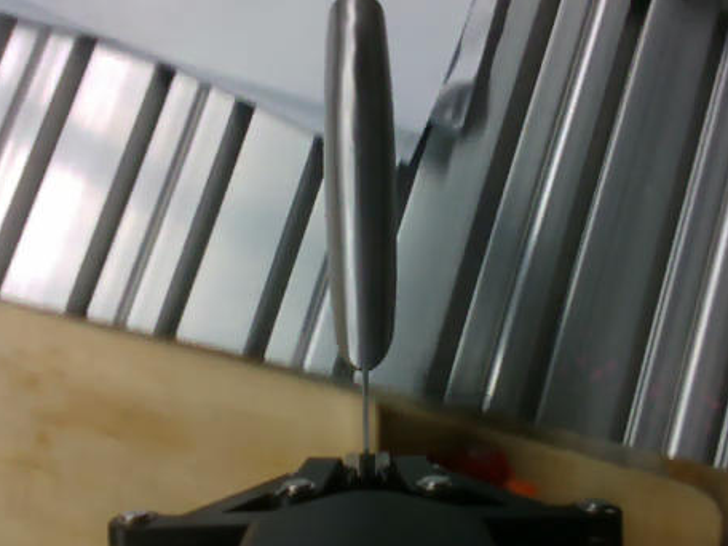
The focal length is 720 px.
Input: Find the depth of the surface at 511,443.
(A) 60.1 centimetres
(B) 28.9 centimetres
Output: (B) 28.9 centimetres
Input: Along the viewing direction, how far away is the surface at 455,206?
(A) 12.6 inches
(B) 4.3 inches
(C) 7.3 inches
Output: (A) 12.6 inches
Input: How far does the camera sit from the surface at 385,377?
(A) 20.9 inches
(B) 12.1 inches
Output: (B) 12.1 inches
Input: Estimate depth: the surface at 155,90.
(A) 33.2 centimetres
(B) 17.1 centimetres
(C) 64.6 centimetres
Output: (A) 33.2 centimetres
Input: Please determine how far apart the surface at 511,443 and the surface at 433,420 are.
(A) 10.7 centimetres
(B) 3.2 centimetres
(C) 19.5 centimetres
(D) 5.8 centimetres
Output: (B) 3.2 centimetres
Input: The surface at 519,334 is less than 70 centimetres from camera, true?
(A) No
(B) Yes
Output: (B) Yes
